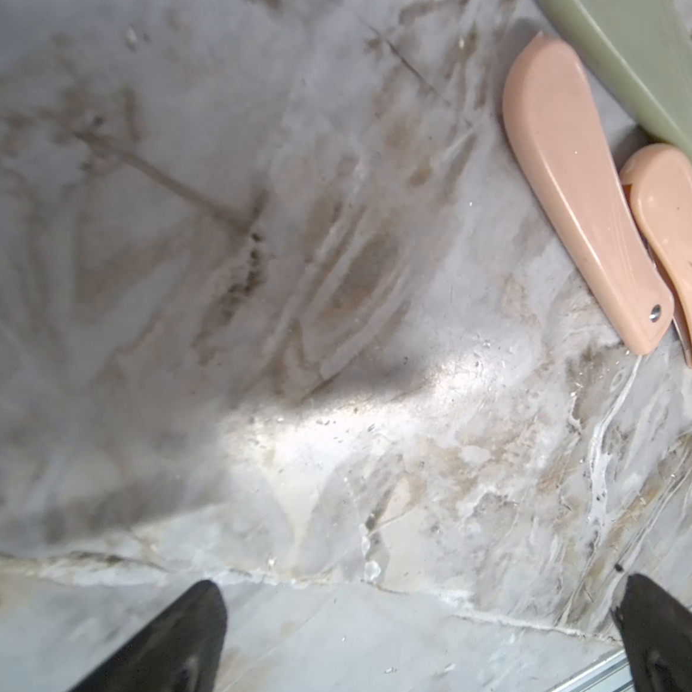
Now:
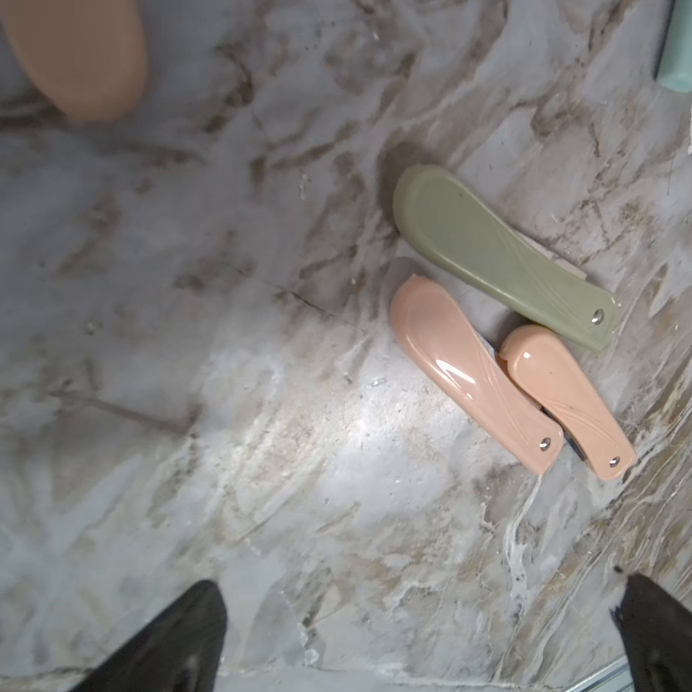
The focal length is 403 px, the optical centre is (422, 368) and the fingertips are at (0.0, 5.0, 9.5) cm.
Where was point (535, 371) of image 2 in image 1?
[659, 205]
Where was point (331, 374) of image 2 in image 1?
[425, 178]
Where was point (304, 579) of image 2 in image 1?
[372, 465]
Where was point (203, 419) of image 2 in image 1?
[269, 215]
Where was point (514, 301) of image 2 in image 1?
[649, 99]
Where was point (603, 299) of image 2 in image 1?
out of view
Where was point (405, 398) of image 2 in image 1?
[505, 230]
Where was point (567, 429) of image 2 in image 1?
[679, 298]
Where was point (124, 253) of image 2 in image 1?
out of view
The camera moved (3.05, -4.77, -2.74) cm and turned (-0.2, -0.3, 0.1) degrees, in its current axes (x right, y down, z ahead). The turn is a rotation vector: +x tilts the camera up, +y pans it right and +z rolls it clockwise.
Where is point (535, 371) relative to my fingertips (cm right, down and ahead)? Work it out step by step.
Match in image 1: (659, 205)
Lens distortion: small
Corrected for the turn = (659, 205) rotated by (0.2, 0.3, -0.1) degrees = (662, 202)
Shift in y = 202 - 371 = -169 px
Pixels from centre = 202 - 368 = -166 px
Depth = (focal length * move down - pixels from centre * move ahead) / shift = (403 * (-4.77) - (-166) * (-2.74)) / (-169) = (-1922.31 - 454.84) / (-169) = -2377.15 / (-169) = 14.1 cm
Right of the camera = (x - centre x) * depth / focal length = (535 - 422) * 14.1 / 403 = 4.0 cm
Down from the camera = (y - centre y) * depth / focal length = (371 - 368) * 14.1 / 403 = 0.1 cm
From the fingertips = (right, down, depth) - fingertips = (4.0, 0.1, 14.1) - (0.0, 5.0, 9.5) = (4.0, -4.9, 4.6) cm
Between the fingers? no
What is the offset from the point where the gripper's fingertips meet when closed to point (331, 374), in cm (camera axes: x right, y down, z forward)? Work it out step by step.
Match in image 1: (425, 178)
Lens distortion: small
Corrected for the turn = (425, 178) rotated by (0.2, 0.3, -0.1) degrees = (427, 176)
Shift in y = 176 - 374 = -198 px
Pixels from centre = 176 - 368 = -192 px
Depth = (focal length * move down - pixels from centre * move ahead) / shift = (403 * (-4.77) - (-192) * (-2.74)) / (-198) = (-1922.31 - 526.08) / (-198) = -2448.39 / (-198) = 12.4 cm
Right of the camera = (x - centre x) * depth / focal length = (331 - 422) * 12.4 / 403 = -2.8 cm
Down from the camera = (y - centre y) * depth / focal length = (374 - 368) * 12.4 / 403 = 0.2 cm
From the fingertips = (right, down, depth) - fingertips = (-2.8, 0.2, 12.4) - (0.0, 5.0, 9.5) = (-2.8, -4.8, 2.9) cm
Between the fingers? no
